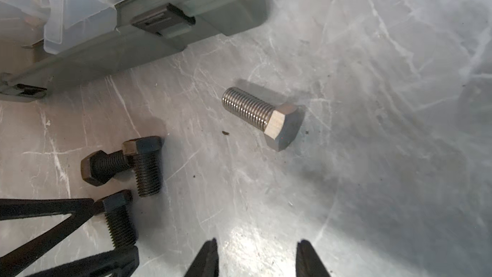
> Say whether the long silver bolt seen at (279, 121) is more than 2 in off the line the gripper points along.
no
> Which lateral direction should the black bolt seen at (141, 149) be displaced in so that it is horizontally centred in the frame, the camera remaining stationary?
right
